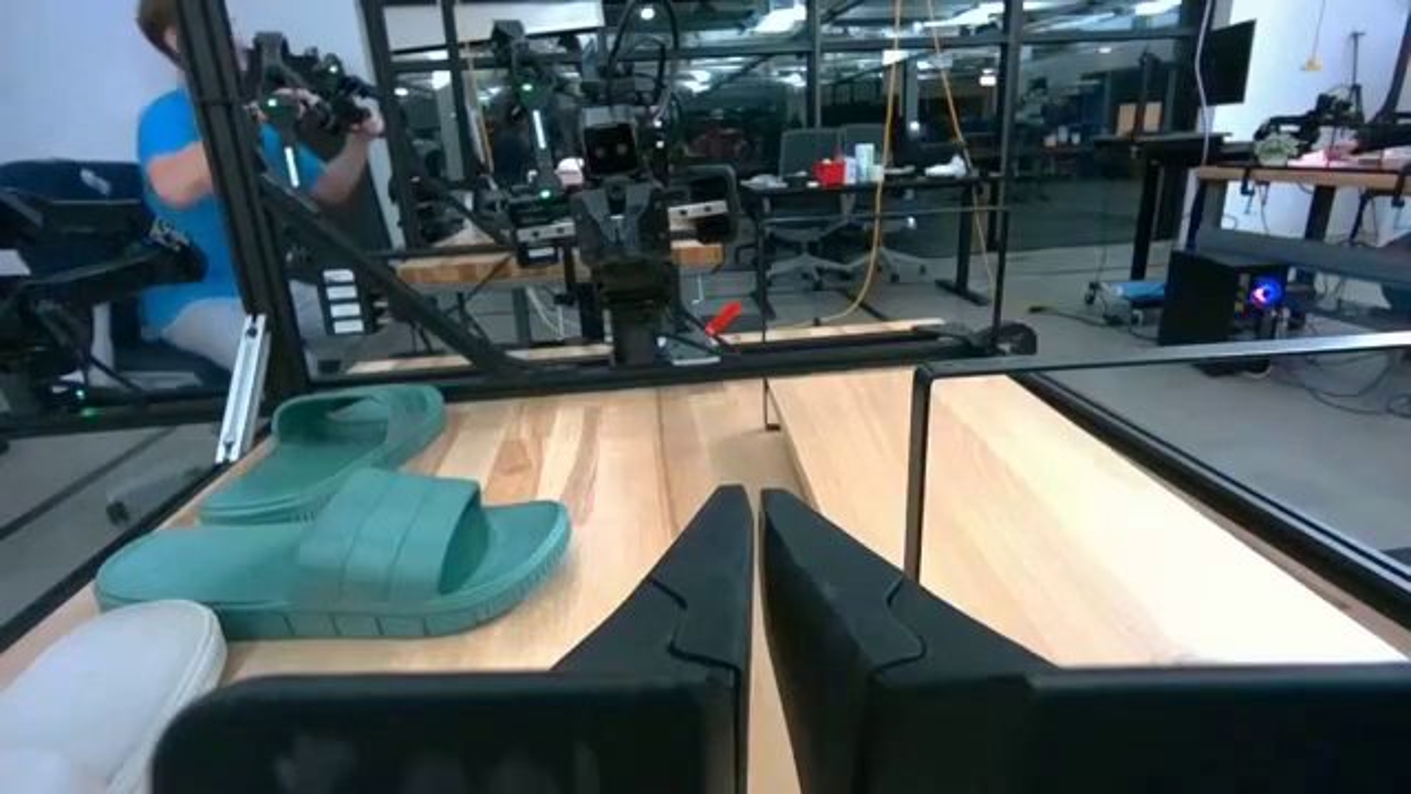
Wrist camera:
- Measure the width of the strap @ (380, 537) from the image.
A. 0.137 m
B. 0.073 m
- B. 0.073 m
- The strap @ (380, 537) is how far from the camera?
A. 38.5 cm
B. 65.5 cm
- A. 38.5 cm
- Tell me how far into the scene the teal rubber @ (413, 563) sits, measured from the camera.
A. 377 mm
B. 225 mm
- A. 377 mm
